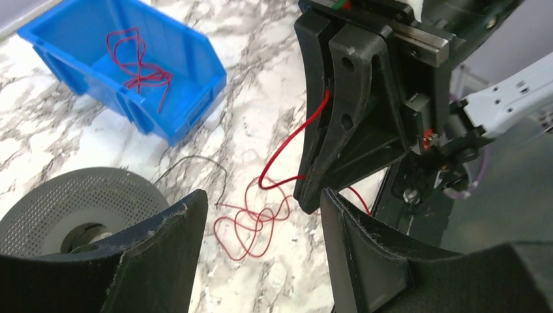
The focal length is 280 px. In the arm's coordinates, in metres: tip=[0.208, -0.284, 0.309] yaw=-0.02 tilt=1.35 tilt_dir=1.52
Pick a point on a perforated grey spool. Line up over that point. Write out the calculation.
Perforated grey spool: at (102, 195)
Going straight down, the gripper lands at: (241, 264)
Gap right in the image ≈ -0.181 m
Gap up in the image ≈ 0.069 m
Image right, in the arm's axes = (cos(yaw), sin(yaw)) = (cos(-0.02), sin(-0.02)) = (1.000, -0.020)
Image up, in the arm's axes = (-sin(yaw), cos(yaw)) = (0.020, 1.000)
Move = gap right · image right + gap up · image up = -0.181 · (1.000, -0.020) + 0.069 · (0.020, 1.000) = (-0.180, 0.073) m
Target = tip + move = (0.208, -0.284) + (-0.180, 0.073) = (0.028, -0.211) m
Distance to move = √((-0.180)² + 0.073²) = 0.194 m
Lined up already (within 0.02 m)? 0.194 ≥ 0.02, so no
